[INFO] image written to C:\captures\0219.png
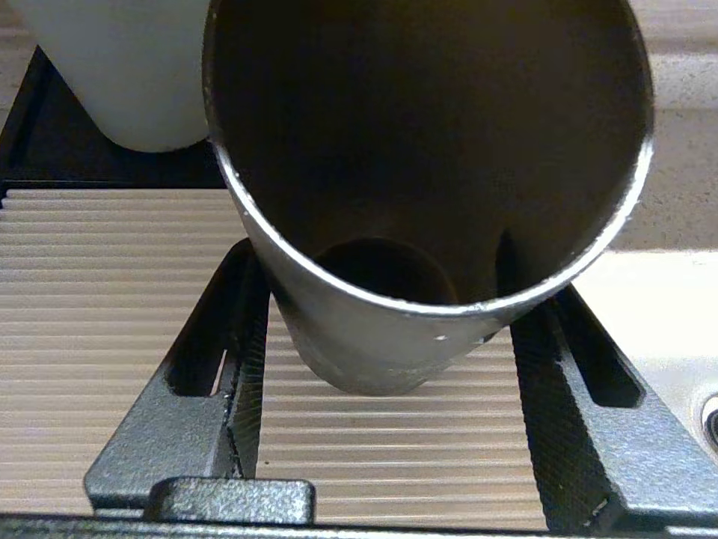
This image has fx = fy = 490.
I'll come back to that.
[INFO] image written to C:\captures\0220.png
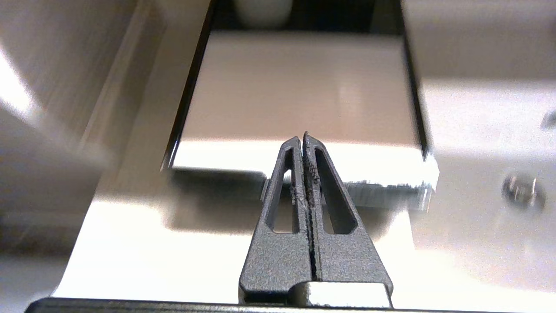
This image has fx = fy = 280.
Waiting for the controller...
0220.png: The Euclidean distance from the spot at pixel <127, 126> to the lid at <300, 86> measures 20.3cm.
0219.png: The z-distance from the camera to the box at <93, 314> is 17.0cm.
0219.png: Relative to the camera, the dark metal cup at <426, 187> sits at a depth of 11.7cm.
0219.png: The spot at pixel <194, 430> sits 6.5cm from the camera.
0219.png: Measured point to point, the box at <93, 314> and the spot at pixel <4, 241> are 5.1cm apart.
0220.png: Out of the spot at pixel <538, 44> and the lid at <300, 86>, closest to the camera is the lid at <300, 86>.
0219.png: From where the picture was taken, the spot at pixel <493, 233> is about 10.0cm away.
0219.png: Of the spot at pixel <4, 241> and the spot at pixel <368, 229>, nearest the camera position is the spot at pixel <368, 229>.
